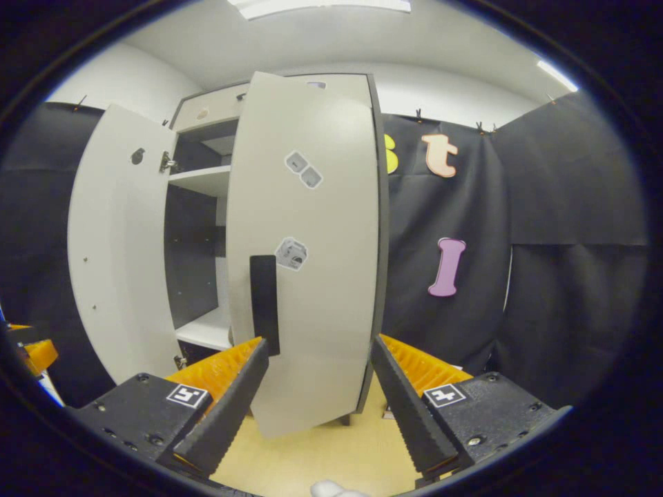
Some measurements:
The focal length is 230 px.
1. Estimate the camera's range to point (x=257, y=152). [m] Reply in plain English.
Somewhere near 0.299 metres.
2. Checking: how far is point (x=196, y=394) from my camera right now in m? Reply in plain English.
0.057 metres.
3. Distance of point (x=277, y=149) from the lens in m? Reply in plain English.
Looks like 0.312 metres.
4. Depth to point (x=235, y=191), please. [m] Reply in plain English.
0.289 metres.
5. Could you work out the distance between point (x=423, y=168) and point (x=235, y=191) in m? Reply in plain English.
It comes to 0.977 metres.
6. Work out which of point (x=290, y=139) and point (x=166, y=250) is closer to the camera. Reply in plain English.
That's point (x=290, y=139).
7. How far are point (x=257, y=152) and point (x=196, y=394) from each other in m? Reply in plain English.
Roughly 0.344 metres in a straight line.
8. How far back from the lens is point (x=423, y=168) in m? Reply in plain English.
Close to 0.968 metres.
